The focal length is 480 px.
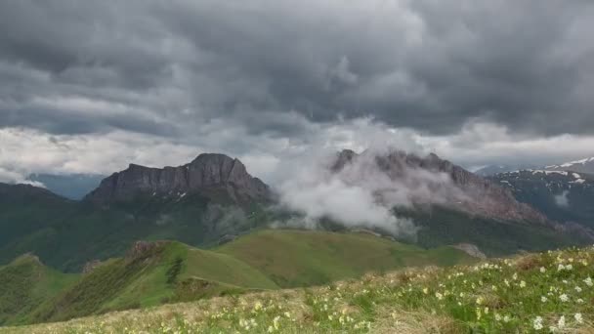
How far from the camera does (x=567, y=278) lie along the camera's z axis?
402 inches

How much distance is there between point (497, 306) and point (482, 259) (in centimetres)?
1116

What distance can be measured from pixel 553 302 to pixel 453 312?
157 cm

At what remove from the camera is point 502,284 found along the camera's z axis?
10.6 metres

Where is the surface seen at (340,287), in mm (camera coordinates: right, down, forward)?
(1876, 5206, 20906)

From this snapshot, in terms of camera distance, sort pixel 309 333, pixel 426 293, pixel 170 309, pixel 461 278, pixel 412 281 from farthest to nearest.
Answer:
pixel 170 309 > pixel 412 281 > pixel 461 278 > pixel 426 293 > pixel 309 333

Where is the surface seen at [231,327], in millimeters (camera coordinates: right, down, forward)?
(-1624, 3957, 11930)

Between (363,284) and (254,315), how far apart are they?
7.15 metres

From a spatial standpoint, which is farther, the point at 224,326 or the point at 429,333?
the point at 224,326

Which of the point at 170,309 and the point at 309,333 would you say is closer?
the point at 309,333

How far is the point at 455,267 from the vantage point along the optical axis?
18750 mm

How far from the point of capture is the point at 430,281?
50.3ft

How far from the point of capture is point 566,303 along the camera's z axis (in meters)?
7.50

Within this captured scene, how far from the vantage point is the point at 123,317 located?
24.1 m

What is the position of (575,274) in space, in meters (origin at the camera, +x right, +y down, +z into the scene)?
(5.97, 2.31, 10.37)

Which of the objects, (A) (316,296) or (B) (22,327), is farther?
(B) (22,327)

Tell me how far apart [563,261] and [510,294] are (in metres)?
3.61

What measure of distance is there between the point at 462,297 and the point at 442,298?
0.42 metres

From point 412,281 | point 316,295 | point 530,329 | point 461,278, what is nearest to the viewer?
point 530,329

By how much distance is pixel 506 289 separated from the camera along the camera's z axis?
9.80 m

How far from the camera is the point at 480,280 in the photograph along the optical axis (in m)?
12.3

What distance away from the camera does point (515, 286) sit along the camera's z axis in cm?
1002

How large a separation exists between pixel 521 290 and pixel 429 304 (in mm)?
1799
